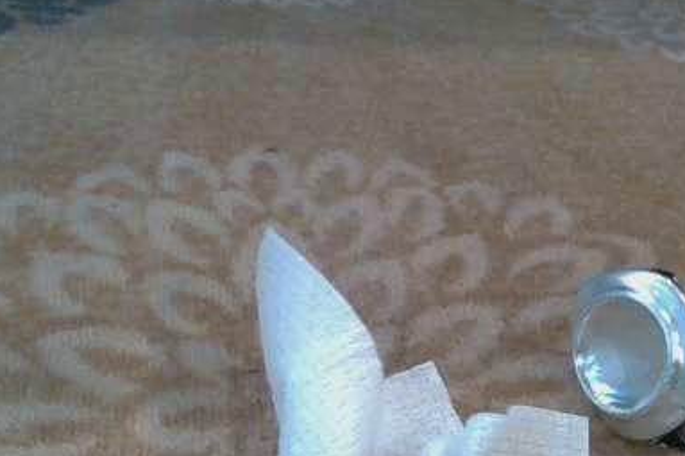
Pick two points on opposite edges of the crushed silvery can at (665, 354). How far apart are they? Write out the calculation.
Actual span ≈ 6.0 cm
Edges: (646, 440), (682, 285)
Apparent span = √((682 - 646)² + (440 - 285)²) = 159 px
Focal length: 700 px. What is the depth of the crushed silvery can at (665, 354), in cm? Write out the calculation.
Distance from the camera = focal length · actual span / apparent span = 700 · 6.0 / 159 = 26.4 cm
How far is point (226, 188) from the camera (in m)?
0.397
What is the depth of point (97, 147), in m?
0.416
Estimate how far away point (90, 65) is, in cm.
50.8
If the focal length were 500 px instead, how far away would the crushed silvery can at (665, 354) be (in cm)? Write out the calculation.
Distance from the camera = focal length · actual span / apparent span = 500 · 6.0 / 159 = 18.9 cm
